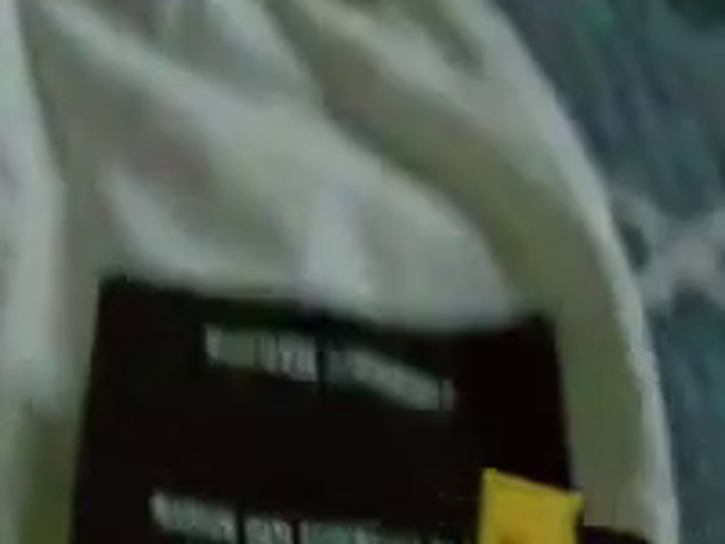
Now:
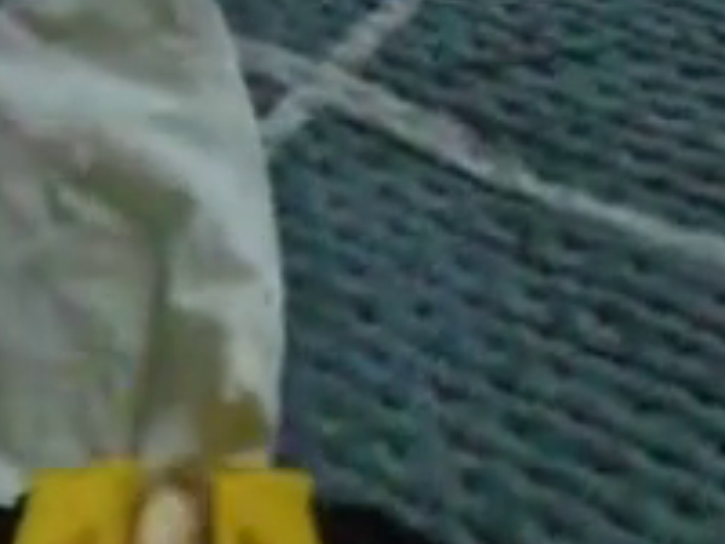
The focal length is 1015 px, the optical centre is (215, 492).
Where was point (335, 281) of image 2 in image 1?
[700, 473]
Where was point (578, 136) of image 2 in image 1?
out of view
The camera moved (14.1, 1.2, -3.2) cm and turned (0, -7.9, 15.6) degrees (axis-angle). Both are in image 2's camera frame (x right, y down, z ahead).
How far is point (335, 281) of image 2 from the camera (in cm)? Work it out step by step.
In image 1: (700, 473)
Lens distortion: too large to triangulate
Depth by eye ≈ 29.5 cm
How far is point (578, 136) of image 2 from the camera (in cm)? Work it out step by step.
In image 1: out of view, so can't triangulate
Depth by eye ≈ 29.6 cm
